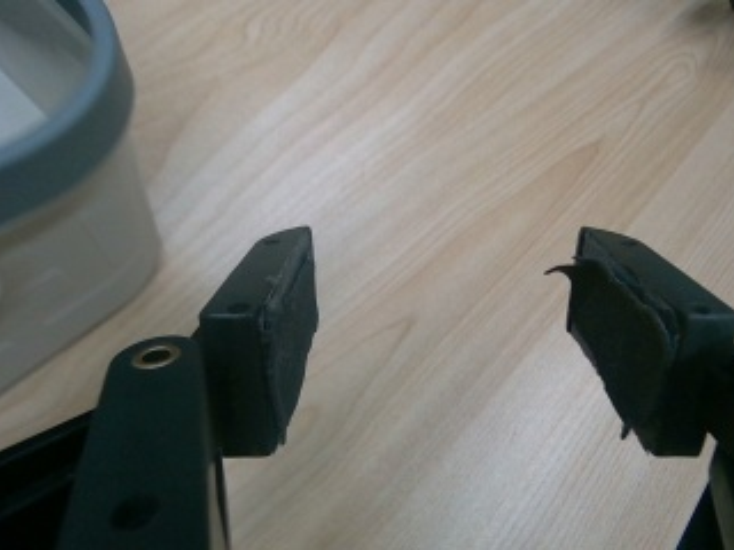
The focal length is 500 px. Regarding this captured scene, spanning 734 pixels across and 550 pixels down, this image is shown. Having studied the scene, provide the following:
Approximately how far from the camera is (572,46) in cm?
28.1

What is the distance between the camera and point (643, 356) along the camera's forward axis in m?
0.077

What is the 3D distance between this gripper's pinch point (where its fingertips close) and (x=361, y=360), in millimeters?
81

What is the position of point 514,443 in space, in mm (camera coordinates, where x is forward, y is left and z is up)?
(176, -54, -61)

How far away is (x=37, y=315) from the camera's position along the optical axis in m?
0.143

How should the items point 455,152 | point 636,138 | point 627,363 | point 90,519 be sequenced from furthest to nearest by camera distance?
point 636,138, point 455,152, point 627,363, point 90,519

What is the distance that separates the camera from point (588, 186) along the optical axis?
23.4cm

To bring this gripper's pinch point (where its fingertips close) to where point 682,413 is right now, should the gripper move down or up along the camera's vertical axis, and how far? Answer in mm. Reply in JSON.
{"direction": "down", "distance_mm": 20}

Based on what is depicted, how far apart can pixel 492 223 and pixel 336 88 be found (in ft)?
0.324

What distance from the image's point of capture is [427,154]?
22.9 cm

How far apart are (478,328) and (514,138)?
105 mm

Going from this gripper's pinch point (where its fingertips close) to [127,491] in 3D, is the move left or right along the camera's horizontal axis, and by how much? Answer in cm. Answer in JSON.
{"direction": "left", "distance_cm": 4.5}

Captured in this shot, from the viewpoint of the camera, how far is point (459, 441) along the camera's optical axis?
0.174 metres

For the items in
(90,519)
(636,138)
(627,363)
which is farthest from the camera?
(636,138)

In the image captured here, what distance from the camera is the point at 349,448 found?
0.168 m

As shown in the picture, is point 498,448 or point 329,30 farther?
point 329,30

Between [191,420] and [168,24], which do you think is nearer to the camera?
[191,420]

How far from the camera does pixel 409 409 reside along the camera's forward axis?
17.7cm

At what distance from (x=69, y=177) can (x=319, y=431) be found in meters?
0.106

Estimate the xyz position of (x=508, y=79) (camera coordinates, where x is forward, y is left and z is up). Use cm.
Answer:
(26.0, -7.6, 10.5)

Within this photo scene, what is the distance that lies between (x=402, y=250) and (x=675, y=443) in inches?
5.49

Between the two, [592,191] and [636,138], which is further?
[636,138]

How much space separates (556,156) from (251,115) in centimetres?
14.6

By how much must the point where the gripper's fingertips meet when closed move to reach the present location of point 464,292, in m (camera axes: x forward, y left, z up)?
(0.090, -0.020, -0.005)

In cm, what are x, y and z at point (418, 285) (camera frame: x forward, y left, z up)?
(19.9, -2.1, -0.4)

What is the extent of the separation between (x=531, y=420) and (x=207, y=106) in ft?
0.616

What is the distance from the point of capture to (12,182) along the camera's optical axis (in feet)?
0.329
